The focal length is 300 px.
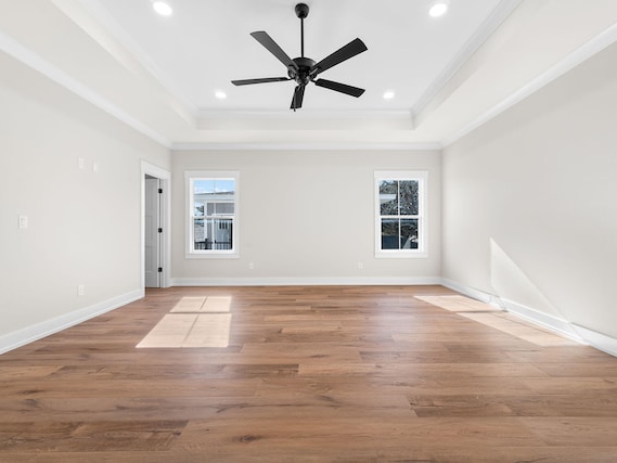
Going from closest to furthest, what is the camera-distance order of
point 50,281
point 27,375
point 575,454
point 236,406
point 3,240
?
point 575,454 → point 236,406 → point 27,375 → point 3,240 → point 50,281

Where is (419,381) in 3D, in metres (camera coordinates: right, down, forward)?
(0.75, 1.02, 2.06)

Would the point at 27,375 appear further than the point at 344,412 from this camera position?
Yes

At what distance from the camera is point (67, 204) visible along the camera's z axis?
3.36 metres

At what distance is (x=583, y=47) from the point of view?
2.65m

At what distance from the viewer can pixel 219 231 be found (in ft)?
19.8

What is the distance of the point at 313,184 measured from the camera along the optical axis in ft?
19.4

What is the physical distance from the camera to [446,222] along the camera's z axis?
568cm

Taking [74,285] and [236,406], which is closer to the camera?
[236,406]

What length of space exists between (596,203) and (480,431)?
2.36 m

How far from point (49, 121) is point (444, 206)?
589cm

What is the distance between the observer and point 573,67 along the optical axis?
284 centimetres

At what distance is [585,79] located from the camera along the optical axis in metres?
2.73

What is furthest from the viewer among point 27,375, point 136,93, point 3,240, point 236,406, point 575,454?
point 136,93

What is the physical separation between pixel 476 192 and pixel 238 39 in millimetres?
3844

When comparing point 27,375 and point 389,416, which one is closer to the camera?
point 389,416

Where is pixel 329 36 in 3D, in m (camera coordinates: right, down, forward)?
(0.21, -1.95, 3.04)

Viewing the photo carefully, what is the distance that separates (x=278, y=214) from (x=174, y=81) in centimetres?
277

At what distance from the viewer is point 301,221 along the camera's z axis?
19.4 ft

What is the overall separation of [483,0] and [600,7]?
0.81 meters

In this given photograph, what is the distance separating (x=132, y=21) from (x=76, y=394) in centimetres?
308

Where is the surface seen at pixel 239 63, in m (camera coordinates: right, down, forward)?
(-0.80, -1.95, 3.53)

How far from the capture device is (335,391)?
6.31ft
